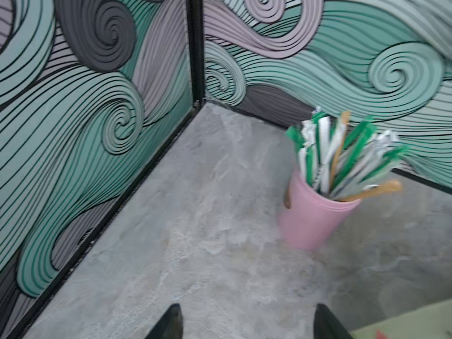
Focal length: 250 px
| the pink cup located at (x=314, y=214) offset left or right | 9.9 centimeters to the right |
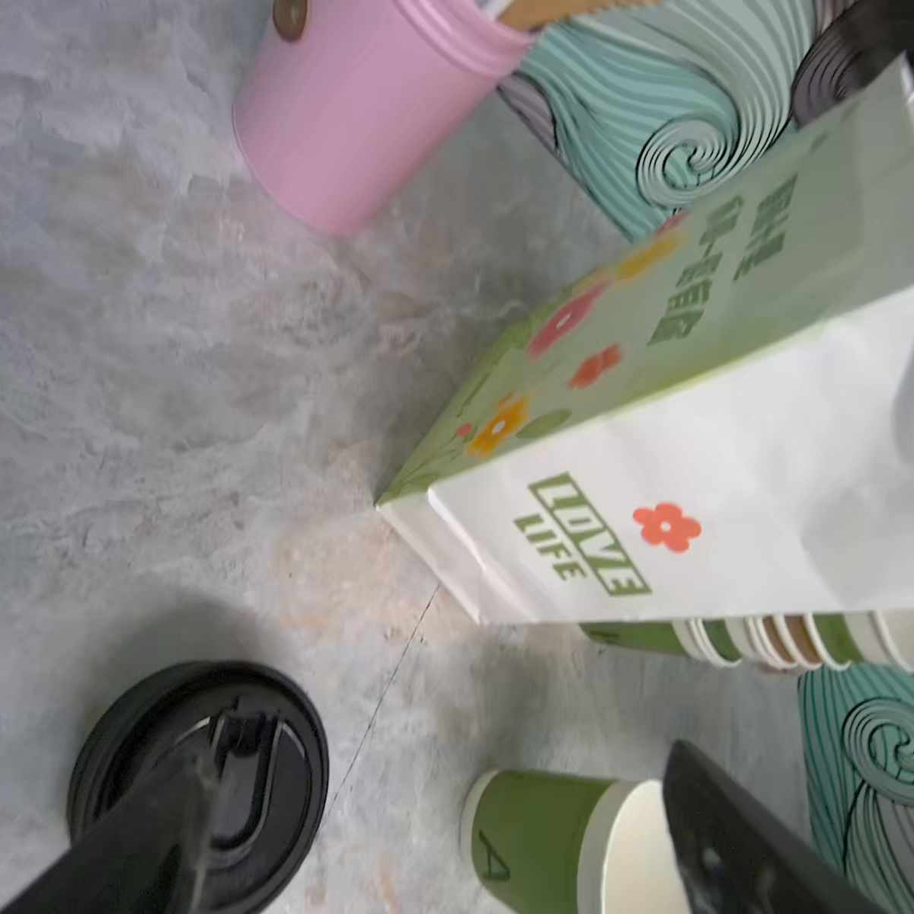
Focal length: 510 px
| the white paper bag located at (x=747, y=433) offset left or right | 10.1 centimeters to the right |
